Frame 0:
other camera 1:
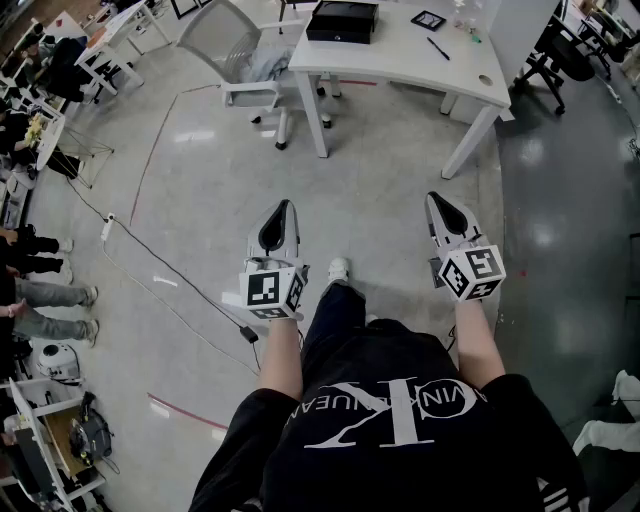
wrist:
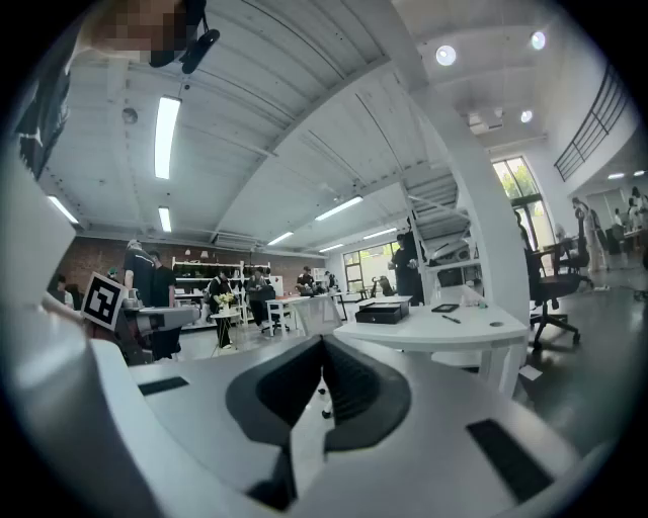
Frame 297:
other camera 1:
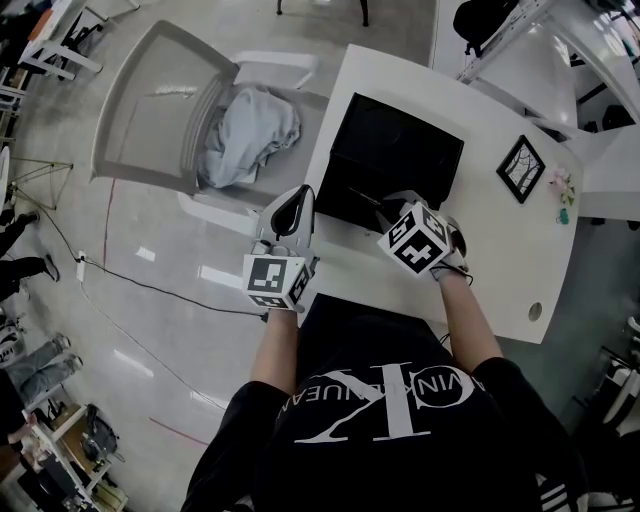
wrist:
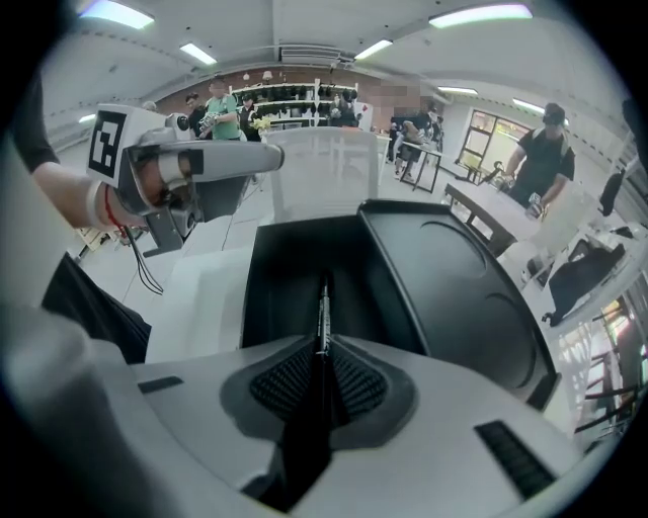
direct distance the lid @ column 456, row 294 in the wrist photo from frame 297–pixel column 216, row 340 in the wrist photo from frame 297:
0.23 m
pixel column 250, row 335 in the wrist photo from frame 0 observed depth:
2.96 m
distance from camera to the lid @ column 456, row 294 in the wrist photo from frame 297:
0.10 m
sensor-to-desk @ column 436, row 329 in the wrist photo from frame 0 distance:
0.52 m
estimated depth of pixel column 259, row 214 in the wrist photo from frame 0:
3.65 m
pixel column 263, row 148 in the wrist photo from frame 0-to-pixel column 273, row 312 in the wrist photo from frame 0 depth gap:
1.09 m
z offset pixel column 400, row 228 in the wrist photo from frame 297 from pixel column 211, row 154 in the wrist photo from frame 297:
0.06 m
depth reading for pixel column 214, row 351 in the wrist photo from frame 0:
2.00 m
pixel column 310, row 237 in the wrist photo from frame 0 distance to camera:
5.00 m
